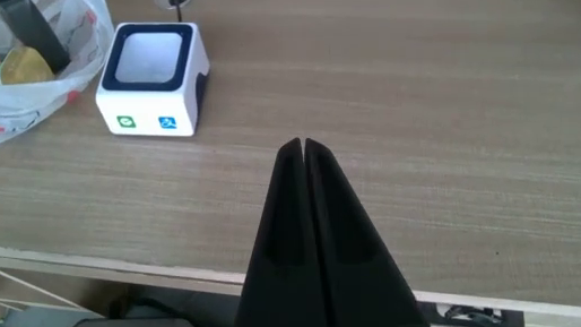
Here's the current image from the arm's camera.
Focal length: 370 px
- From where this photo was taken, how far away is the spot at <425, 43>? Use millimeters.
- 495 millimeters
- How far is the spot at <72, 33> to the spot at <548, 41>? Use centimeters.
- 63.5 centimeters
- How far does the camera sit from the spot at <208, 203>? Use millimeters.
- 363 millimeters
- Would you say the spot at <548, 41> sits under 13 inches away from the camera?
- no
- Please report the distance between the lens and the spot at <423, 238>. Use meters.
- 0.348 meters
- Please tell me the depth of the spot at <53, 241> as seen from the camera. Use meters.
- 0.339 meters
